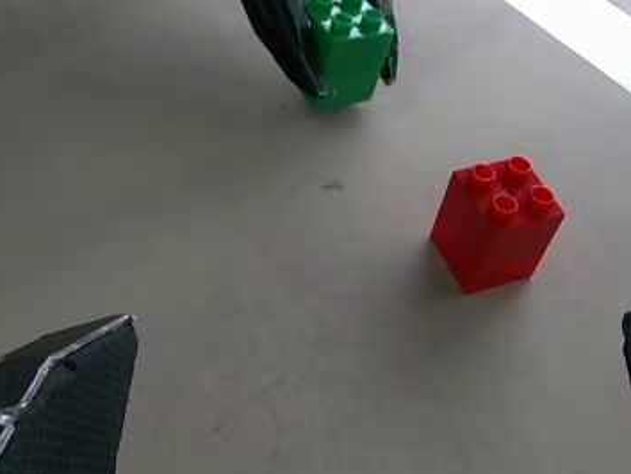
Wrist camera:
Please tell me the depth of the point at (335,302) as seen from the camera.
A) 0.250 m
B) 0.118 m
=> A)
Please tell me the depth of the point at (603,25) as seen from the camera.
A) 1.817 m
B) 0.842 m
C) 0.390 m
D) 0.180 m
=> C)
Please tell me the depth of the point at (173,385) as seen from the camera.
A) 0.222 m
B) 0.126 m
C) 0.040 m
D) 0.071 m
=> A)
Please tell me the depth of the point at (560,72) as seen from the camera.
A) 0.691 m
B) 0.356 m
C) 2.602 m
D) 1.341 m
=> B)
